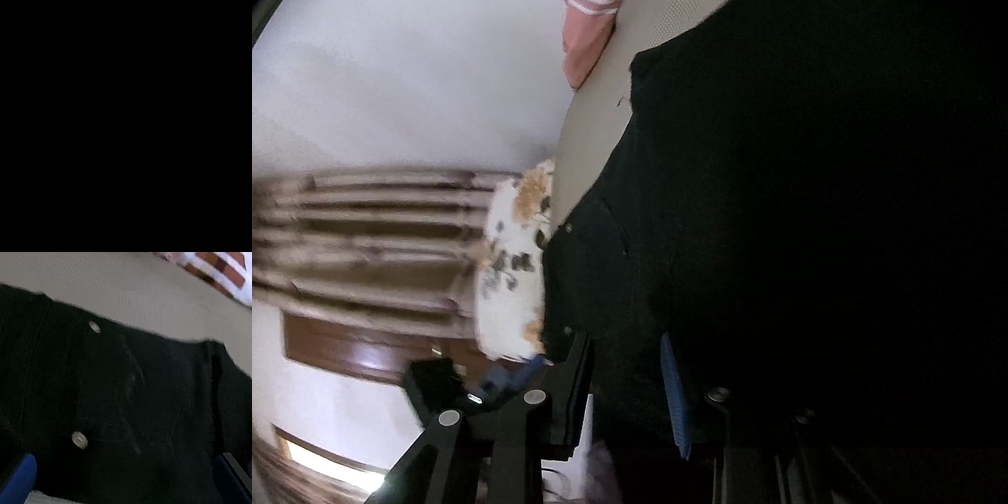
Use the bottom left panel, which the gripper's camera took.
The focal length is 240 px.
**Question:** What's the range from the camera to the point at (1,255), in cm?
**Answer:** 28.2 cm

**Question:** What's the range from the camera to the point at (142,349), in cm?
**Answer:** 24.9 cm

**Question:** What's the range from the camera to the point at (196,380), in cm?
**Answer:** 28.2 cm

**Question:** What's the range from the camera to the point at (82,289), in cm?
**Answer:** 31.1 cm

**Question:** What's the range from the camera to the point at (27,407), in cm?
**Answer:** 15.2 cm

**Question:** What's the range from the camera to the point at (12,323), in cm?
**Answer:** 17.2 cm

